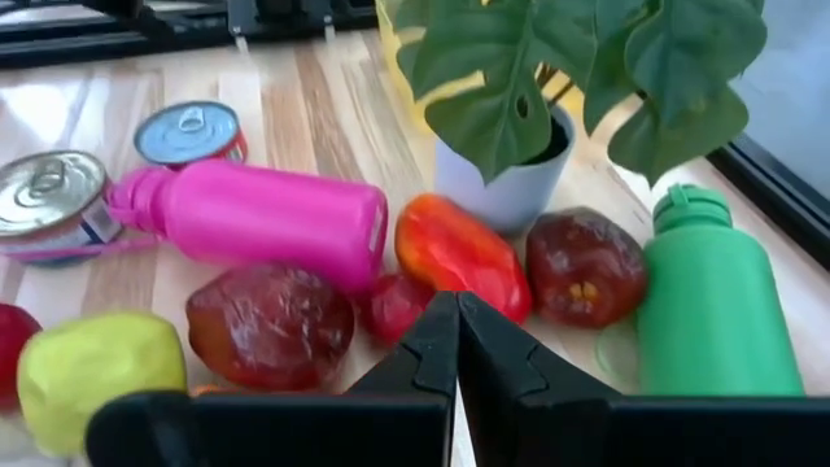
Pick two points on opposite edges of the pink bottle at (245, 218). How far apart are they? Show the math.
Real span: about 18.4 cm
Edges: (108, 196), (385, 241)
Span in pixels = sqrt((385 - 108)^2 + (241 - 196)^2) = 281 px
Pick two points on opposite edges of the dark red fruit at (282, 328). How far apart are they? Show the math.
Real span: about 8.8 cm
Edges: (189, 328), (353, 328)
Span in pixels = 353 - 189 = 164 px
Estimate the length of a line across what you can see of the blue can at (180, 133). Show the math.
Real span: about 8.9 cm
Edges: (133, 137), (241, 129)
Span in pixels = sqrt((241 - 133)^2 + (137 - 129)^2) = 108 px
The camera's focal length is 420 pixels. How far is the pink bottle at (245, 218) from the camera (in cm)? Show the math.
Distance from the camera = focal length * real span / span in pixels = 420 * 18.4 / 281 = 27.5 cm
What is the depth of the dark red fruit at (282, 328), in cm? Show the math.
Distance from the camera = focal length * real span / span in pixels = 420 * 8.8 / 164 = 22.5 cm
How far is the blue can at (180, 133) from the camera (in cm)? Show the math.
Distance from the camera = focal length * real span / span in pixels = 420 * 8.9 / 108 = 34.6 cm
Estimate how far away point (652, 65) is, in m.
0.165
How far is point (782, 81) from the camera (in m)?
2.115
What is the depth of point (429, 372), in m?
0.064
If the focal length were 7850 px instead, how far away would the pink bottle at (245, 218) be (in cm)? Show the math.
Distance from the camera = focal length * real span / span in pixels = 7850 * 18.4 / 281 = 514.0 cm
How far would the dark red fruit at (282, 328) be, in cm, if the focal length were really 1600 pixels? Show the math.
Distance from the camera = focal length * real span / span in pixels = 1600 * 8.8 / 164 = 85.9 cm
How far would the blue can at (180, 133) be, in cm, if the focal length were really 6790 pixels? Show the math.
Distance from the camera = focal length * real span / span in pixels = 6790 * 8.9 / 108 = 559.5 cm
